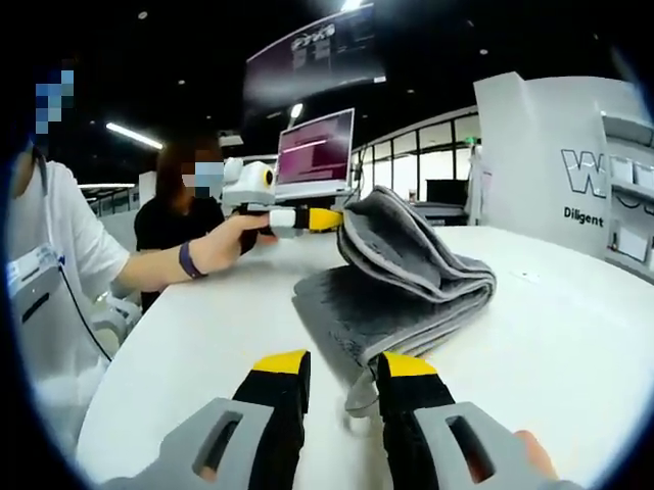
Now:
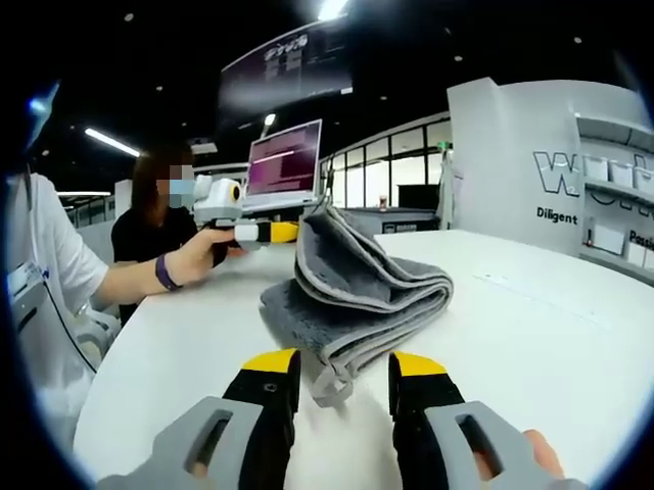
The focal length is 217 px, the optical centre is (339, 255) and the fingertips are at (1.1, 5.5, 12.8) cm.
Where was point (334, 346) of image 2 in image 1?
[375, 350]
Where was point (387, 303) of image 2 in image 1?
[438, 289]
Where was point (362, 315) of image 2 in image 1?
[408, 310]
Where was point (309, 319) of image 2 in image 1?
[348, 320]
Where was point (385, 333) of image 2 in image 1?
[428, 331]
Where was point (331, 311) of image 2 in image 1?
[375, 308]
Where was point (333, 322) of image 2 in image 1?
[376, 322]
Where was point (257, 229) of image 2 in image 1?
[294, 214]
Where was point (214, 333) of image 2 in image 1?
[241, 325]
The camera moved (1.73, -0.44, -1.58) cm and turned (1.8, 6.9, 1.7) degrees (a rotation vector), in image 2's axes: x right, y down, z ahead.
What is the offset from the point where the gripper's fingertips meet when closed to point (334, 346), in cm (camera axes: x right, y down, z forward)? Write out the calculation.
In image 1: (375, 350)
Lens distortion: too large to triangulate
Depth ~ 14.5 cm
Right of the camera ~ -0.4 cm
Down from the camera ~ 6.5 cm
Offset = (right, down, depth) - fingertips = (-0.4, 6.5, 14.5) - (1.1, 5.5, 12.8) = (-1.5, 1.0, 1.7) cm
Between the fingers? no
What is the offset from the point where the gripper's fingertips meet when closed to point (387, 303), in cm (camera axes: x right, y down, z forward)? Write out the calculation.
In image 1: (438, 289)
Lens distortion: too large to triangulate
Depth ~ 18.1 cm
Right of the camera ~ 4.2 cm
Down from the camera ~ 4.2 cm
Offset = (right, down, depth) - fingertips = (4.2, 4.2, 18.1) - (1.1, 5.5, 12.8) = (3.1, -1.3, 5.3) cm
Between the fingers? no
